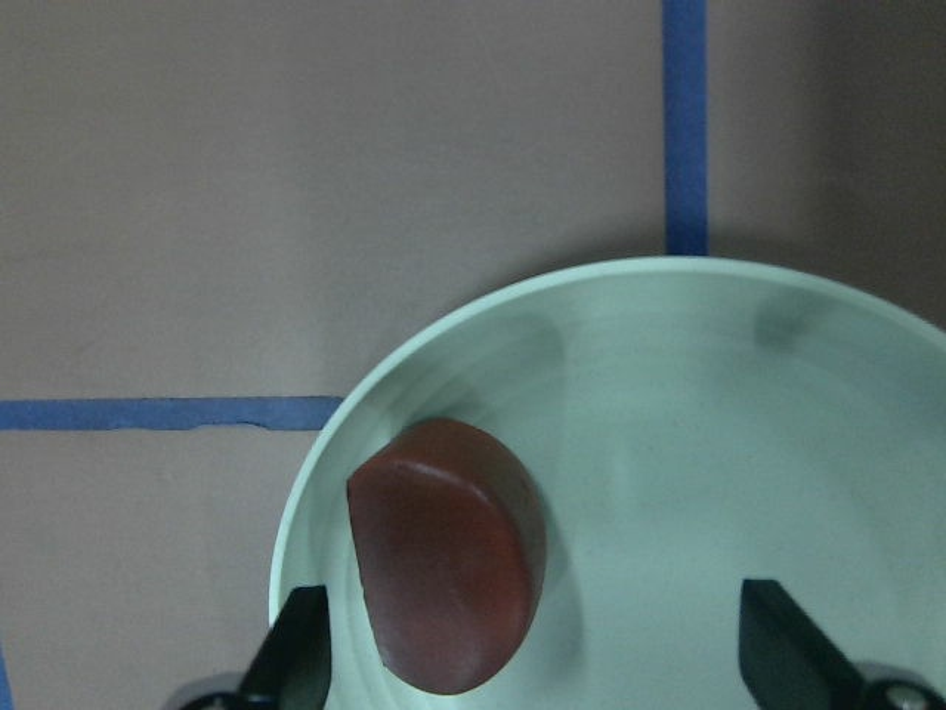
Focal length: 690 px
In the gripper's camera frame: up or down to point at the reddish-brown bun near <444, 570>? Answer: Go up.
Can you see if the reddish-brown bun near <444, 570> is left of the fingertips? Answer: yep
